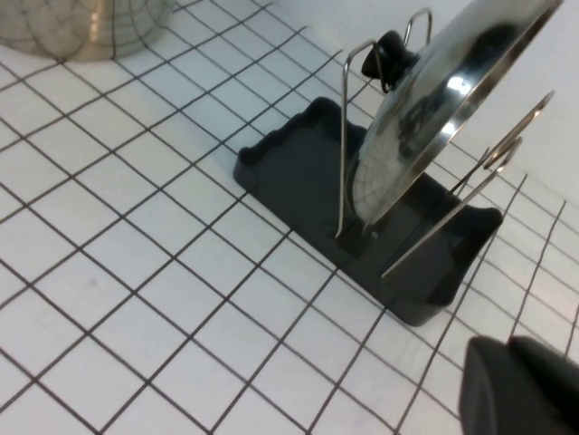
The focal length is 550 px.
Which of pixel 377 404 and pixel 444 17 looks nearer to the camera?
pixel 377 404

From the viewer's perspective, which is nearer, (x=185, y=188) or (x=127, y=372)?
(x=127, y=372)

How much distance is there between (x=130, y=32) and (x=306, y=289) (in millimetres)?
271

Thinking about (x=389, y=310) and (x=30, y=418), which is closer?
(x=30, y=418)

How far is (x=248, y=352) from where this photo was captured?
0.374 metres

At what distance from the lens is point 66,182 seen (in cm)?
40.3

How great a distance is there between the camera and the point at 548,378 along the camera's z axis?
0.096 m

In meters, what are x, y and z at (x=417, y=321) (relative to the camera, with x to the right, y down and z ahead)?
(0.100, 0.071, 0.425)

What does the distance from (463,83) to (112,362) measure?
26.0 cm

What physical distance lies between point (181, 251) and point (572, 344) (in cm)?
34.1

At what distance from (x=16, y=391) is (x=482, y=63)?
312 millimetres

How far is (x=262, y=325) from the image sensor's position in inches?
15.32

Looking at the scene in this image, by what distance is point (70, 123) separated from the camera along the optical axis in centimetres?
43.4

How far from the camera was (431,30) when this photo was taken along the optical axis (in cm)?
56.7

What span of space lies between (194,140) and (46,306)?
0.188 m

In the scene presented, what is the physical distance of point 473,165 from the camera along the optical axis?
0.581 m

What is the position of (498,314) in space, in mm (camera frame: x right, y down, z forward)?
(178, 72, 468)

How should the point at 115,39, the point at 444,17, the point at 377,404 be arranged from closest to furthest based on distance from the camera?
the point at 377,404 → the point at 115,39 → the point at 444,17

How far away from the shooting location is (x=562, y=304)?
19.75 inches

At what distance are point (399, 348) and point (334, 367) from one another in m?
0.059

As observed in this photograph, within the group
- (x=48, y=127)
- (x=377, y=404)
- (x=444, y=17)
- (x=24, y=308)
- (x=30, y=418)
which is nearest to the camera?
(x=30, y=418)

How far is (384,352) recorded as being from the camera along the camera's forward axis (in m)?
0.410

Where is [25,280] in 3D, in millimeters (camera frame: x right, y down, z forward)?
(-167, 33, 352)
